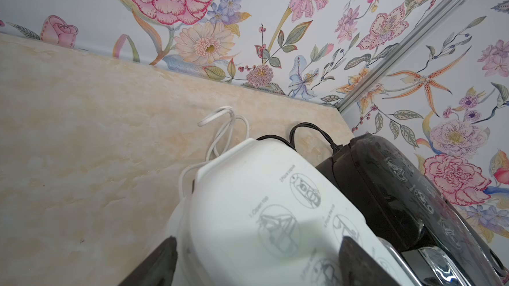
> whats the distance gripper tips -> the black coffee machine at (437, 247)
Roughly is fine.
16 cm
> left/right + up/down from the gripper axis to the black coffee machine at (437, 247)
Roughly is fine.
15 cm to the right; 6 cm down
